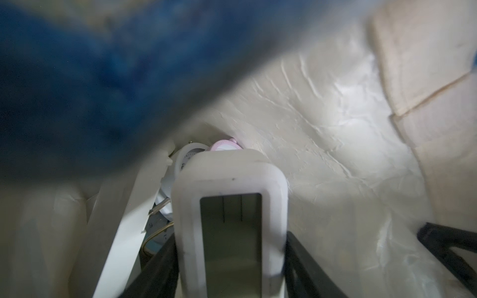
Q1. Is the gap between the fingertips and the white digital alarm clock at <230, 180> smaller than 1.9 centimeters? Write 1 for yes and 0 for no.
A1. 0

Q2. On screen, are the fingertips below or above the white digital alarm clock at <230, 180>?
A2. below

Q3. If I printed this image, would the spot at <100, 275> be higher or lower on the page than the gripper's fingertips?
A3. lower

